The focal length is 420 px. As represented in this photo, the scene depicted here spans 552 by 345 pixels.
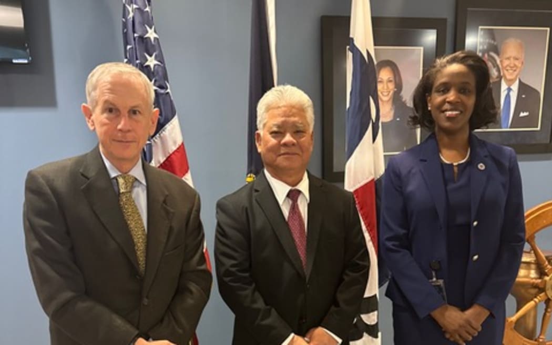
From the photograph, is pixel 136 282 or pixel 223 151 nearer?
pixel 136 282

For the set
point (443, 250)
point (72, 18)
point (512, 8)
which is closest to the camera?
point (443, 250)

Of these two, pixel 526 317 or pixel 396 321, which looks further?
pixel 526 317

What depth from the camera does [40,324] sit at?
2.05 m

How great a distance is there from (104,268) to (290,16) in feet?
5.14

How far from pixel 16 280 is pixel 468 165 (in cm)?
209

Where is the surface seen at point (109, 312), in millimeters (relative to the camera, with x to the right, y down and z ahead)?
(-467, 391, 1166)

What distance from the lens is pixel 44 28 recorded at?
76.2 inches

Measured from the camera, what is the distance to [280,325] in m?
1.35

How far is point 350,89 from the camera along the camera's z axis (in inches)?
71.5

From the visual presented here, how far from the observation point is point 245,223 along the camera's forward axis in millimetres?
1415

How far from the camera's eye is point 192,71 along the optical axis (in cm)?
210

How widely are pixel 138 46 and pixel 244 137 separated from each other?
70 centimetres

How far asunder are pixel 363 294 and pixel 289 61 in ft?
4.14

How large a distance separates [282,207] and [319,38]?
114cm

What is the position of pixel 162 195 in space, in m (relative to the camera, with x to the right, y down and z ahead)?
(-0.35, 0.07, 1.29)

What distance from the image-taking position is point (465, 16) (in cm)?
230

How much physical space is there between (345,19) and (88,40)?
4.21ft

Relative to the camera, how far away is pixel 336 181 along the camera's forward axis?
2301mm

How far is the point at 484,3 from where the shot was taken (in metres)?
2.31

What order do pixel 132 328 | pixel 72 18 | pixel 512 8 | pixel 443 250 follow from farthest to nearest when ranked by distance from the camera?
pixel 512 8 → pixel 72 18 → pixel 443 250 → pixel 132 328

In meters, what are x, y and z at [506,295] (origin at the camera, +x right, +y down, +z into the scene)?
(0.85, 0.46, 1.54)

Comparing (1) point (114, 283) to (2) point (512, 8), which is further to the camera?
(2) point (512, 8)
